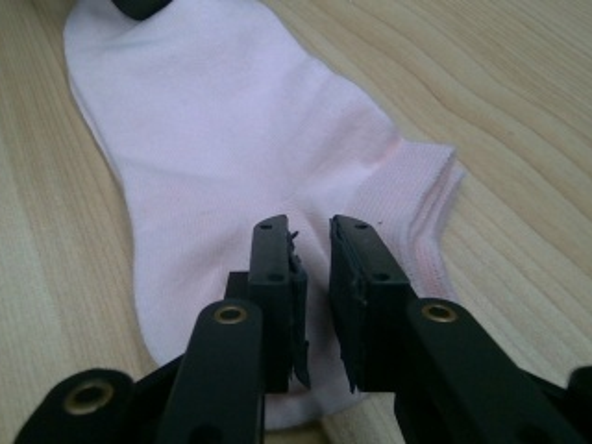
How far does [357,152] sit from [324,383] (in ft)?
0.234

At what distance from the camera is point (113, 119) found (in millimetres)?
138

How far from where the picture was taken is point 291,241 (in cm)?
8.8

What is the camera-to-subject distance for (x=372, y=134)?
0.137 metres

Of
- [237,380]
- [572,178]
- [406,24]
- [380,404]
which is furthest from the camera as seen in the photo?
[406,24]

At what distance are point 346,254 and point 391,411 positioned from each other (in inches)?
1.58

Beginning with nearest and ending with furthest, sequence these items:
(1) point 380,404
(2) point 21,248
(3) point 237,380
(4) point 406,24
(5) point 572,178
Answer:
(3) point 237,380, (1) point 380,404, (2) point 21,248, (5) point 572,178, (4) point 406,24

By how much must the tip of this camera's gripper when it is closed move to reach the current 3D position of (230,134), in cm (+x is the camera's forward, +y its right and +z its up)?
(1.4, -2.4, 3.4)

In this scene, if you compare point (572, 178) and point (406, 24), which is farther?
point (406, 24)

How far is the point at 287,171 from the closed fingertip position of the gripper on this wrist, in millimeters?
22

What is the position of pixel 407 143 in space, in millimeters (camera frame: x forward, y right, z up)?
(142, 39, 27)

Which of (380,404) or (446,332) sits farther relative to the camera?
(380,404)

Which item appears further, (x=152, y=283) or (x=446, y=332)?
(x=152, y=283)

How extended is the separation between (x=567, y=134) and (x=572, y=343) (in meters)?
0.078

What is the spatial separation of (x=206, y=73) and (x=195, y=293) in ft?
0.283

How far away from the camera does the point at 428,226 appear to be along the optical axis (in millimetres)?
125

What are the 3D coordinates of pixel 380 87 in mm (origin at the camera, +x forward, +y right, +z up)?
(156, 32, 51)

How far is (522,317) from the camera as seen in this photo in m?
0.114

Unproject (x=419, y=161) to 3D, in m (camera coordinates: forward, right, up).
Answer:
(0.136, 0.041, 0.020)

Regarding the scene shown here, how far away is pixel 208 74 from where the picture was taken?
0.469 feet

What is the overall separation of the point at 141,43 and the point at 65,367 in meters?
0.120

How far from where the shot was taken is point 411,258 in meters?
0.106

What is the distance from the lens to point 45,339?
0.103 metres

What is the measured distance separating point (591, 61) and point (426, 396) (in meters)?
0.173

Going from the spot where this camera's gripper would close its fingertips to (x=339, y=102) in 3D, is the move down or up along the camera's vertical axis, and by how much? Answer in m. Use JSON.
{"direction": "up", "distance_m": 0.047}

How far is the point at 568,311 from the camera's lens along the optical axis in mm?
115

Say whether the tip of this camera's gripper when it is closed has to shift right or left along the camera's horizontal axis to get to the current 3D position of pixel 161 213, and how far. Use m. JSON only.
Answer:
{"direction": "left", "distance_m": 0.039}
